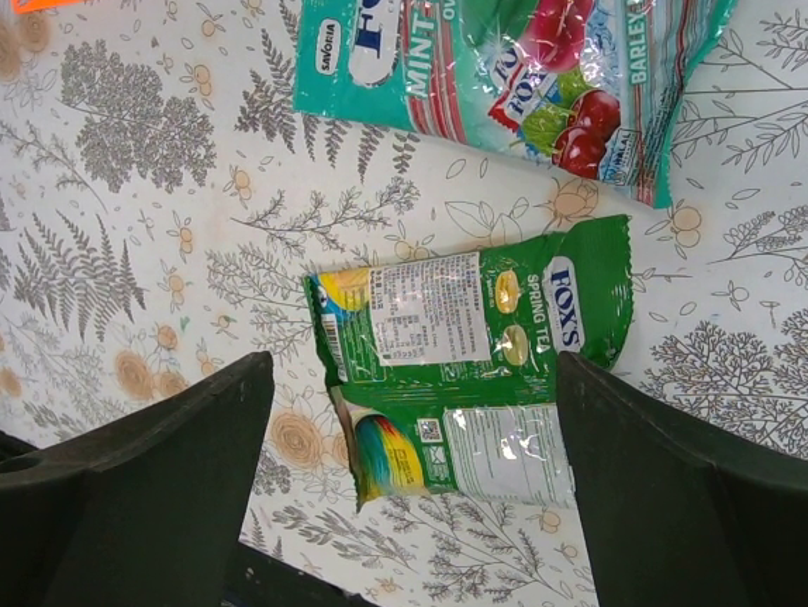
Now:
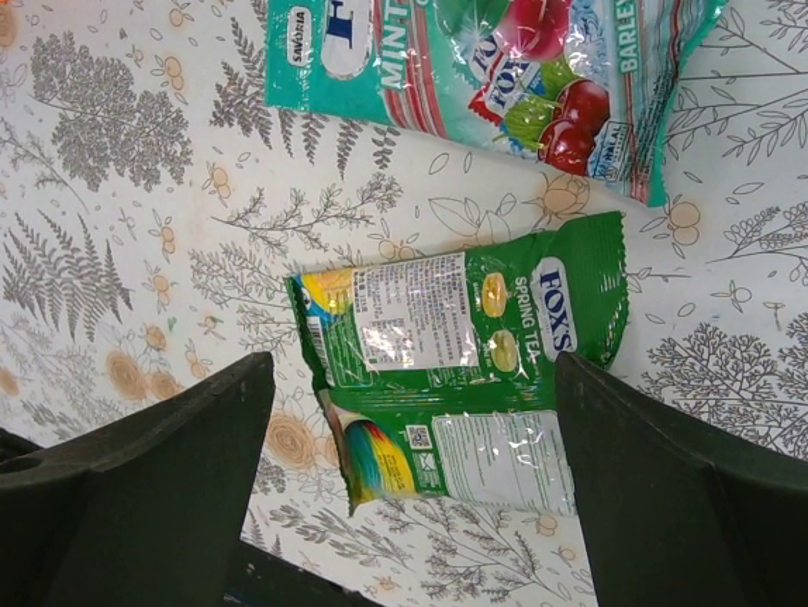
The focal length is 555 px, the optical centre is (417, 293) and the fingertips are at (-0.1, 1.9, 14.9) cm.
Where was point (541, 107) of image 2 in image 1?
[556, 115]
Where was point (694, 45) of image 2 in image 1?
[697, 62]
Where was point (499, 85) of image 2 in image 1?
[517, 93]
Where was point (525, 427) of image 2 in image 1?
[534, 419]
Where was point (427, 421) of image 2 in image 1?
[438, 415]
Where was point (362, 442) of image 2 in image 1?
[373, 437]
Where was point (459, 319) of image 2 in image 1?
[472, 315]
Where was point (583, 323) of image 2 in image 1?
[590, 320]
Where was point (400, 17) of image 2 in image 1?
[427, 30]
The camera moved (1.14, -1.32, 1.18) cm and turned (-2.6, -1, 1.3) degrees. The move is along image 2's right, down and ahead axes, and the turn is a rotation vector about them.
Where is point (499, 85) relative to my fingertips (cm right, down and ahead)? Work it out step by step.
Same point in image 1: (517, 93)
Lens distortion: small
Corrected for the turn = (517, 93) rotated by (2.6, 1, -1.3) degrees = (524, 61)
Shift in x = 524 - 499 = 25 px
Pixels from centre = 524 - 417 = 107 px
Depth = (focal length * move right - pixels from centre * move ahead) / shift = (555 * 1.14 - 107 * 1.18) / 25 = (632.7 - 126.26) / 25 = 506.44 / 25 = 20.3 cm
Right of the camera = (x - centre x) * depth / focal length = (499 - 417) * 20.3 / 555 = 3.0 cm
Down from the camera = (y - centre y) * depth / focal length = (85 - 293) * 20.3 / 555 = -7.6 cm
Offset = (right, down, depth) - fingertips = (3.0, -7.6, 20.3) - (-0.1, 1.9, 14.9) = (3.1, -9.5, 5.4) cm
Would the fingertips close on that exact spot? no
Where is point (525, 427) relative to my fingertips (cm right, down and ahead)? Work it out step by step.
Same point in image 1: (534, 419)
Lens distortion: small
Corrected for the turn = (534, 419) rotated by (2.6, 1, -1.3) degrees = (546, 390)
Shift in y = 390 - 427 = -37 px
Pixels from centre = 390 - 293 = 97 px
Depth = (focal length * move down - pixels from centre * move ahead) / shift = (555 * (-1.32) - 97 * 1.18) / (-37) = (-732.6 - 114.46) / (-37) = -847.06 / (-37) = 22.9 cm
Right of the camera = (x - centre x) * depth / focal length = (525 - 417) * 22.9 / 555 = 4.5 cm
Down from the camera = (y - centre y) * depth / focal length = (427 - 293) * 22.9 / 555 = 5.5 cm
Offset = (right, down, depth) - fingertips = (4.5, 5.5, 22.9) - (-0.1, 1.9, 14.9) = (4.6, 3.6, 8.0) cm
Would the fingertips close on that exact spot? no
